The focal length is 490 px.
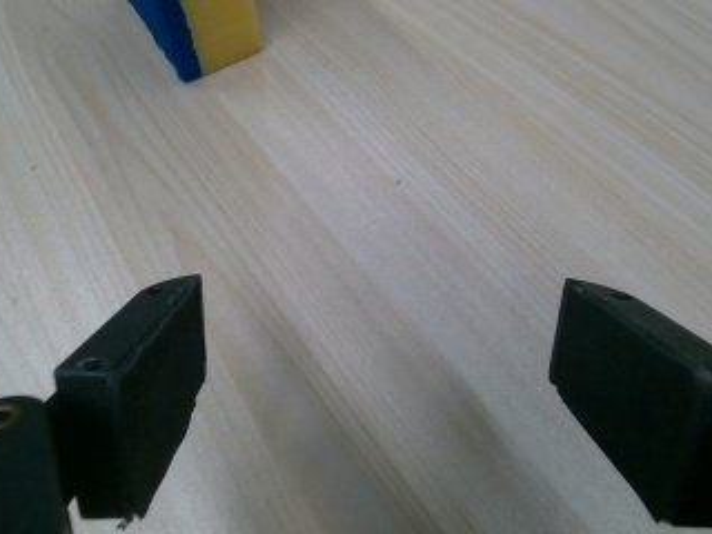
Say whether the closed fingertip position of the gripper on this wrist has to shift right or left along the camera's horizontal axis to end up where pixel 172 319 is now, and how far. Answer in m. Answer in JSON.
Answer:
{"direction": "left", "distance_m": 0.033}

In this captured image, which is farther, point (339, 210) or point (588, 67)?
point (588, 67)

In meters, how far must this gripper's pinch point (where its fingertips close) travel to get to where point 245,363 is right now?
0.045

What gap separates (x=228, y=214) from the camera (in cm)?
15.5

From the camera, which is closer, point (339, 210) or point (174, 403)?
point (174, 403)

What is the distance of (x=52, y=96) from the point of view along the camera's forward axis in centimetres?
17.6

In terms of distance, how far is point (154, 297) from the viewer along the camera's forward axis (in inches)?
3.24

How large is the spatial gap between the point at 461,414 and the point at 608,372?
0.053 meters

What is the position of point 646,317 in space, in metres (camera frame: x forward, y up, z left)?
(0.080, -0.008, -0.047)

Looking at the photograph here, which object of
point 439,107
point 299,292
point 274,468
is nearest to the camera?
point 274,468

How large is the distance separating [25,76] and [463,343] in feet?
0.625

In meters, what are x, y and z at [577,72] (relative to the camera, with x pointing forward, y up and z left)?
(0.181, 0.072, -0.081)

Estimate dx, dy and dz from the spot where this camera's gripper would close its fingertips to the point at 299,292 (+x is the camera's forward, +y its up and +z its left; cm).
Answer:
(3.1, -0.1, 2.0)

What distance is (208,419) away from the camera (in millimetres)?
128

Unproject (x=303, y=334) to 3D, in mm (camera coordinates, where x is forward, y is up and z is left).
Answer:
(138, -19, 15)

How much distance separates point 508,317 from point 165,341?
0.326 feet

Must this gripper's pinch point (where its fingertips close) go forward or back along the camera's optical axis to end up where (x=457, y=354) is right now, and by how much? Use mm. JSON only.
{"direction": "forward", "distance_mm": 24}

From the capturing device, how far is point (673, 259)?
15.0 cm

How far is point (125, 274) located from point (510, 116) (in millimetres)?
139

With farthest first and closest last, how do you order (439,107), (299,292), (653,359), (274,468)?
(439,107) > (299,292) > (274,468) > (653,359)

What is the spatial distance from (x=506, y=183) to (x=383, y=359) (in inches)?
2.82

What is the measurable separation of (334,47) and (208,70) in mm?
49

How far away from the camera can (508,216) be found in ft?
0.509

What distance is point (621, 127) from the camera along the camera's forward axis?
0.559 feet

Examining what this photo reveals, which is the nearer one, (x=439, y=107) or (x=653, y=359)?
(x=653, y=359)

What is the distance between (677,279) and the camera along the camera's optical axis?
14.7cm

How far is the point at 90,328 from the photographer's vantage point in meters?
0.138
